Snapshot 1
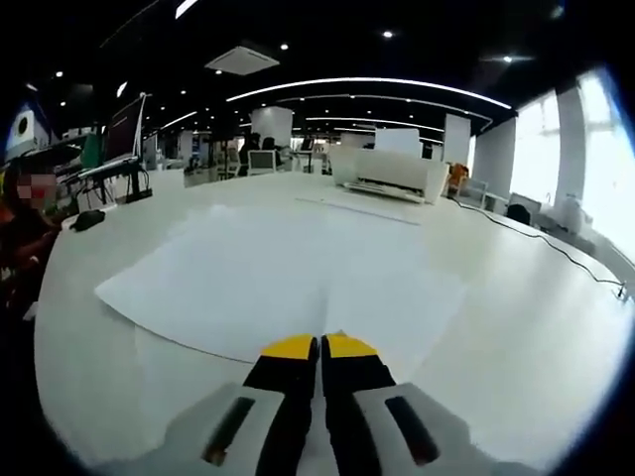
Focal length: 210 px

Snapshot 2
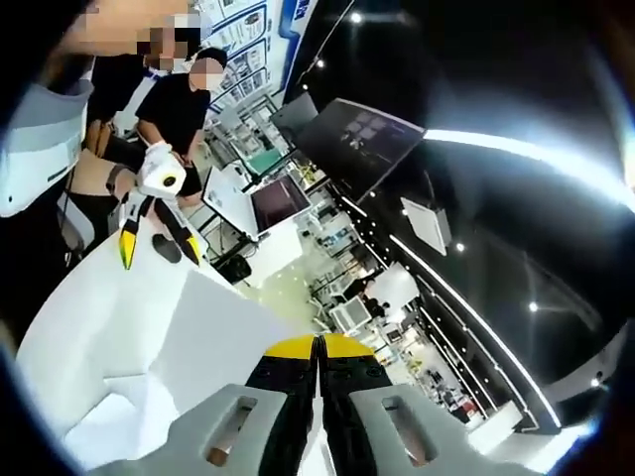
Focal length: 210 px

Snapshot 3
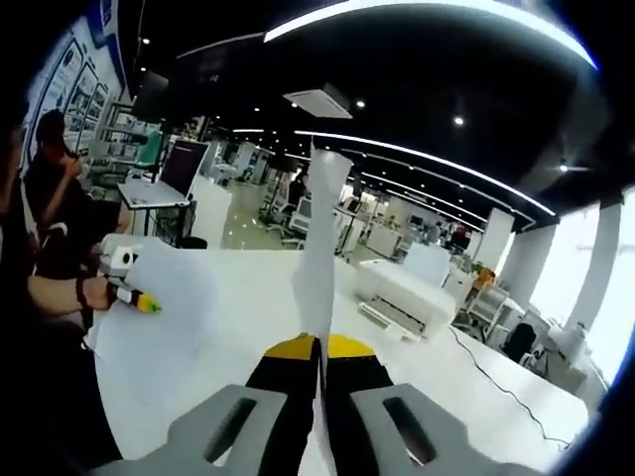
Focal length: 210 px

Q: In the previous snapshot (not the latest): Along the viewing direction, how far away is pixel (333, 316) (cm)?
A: 311.4
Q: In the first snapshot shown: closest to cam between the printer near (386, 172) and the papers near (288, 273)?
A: papers
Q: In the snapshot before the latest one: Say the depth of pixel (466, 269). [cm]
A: 302.8
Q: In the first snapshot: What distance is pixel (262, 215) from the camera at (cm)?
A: 37.7
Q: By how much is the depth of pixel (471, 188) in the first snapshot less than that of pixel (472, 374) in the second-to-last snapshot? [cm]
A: 130.0
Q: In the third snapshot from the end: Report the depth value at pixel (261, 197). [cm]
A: 50.6
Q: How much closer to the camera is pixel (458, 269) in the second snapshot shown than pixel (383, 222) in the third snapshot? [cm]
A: 193.4
